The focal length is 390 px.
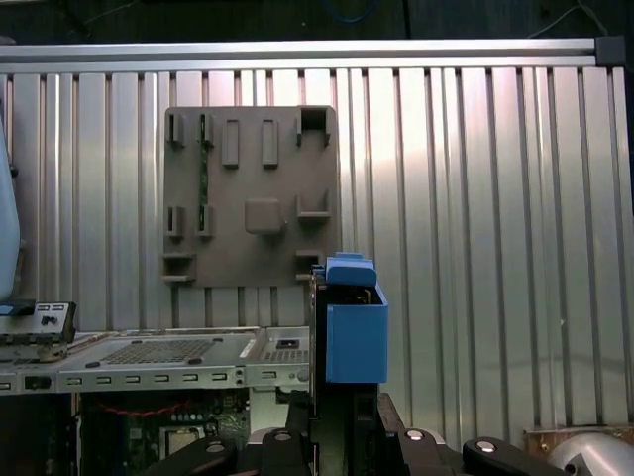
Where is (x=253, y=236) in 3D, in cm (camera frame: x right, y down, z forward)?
(-7.6, -0.7, 46.5)

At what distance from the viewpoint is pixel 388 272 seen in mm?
476

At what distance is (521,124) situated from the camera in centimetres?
49.2

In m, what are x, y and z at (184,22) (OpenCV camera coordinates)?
(-0.451, -0.749, 1.318)

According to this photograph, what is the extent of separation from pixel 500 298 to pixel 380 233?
169mm

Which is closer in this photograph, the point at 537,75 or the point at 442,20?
the point at 537,75

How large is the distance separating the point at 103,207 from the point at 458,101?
0.458 m

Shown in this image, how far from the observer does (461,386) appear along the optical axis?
47.4 centimetres

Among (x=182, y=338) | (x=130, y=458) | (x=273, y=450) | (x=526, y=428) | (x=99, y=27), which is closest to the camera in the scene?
(x=273, y=450)

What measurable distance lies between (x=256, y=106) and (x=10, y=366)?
1.167 feet

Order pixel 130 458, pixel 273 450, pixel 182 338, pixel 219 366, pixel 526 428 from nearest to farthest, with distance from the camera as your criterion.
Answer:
pixel 273 450 → pixel 219 366 → pixel 182 338 → pixel 130 458 → pixel 526 428

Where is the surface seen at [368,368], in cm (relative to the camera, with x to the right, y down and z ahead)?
(1.6, 3.9, 12.0)

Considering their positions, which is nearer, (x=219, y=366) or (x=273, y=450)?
(x=273, y=450)

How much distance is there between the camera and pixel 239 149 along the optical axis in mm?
466

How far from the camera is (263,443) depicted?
0.349 ft

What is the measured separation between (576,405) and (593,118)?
0.361 m

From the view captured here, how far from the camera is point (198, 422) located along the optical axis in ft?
1.451

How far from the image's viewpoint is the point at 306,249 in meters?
0.467

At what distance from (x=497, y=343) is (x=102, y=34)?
1508 millimetres

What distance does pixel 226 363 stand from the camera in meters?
0.306

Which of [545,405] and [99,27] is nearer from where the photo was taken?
[545,405]

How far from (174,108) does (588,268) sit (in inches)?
21.52

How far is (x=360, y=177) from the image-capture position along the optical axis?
0.482 metres
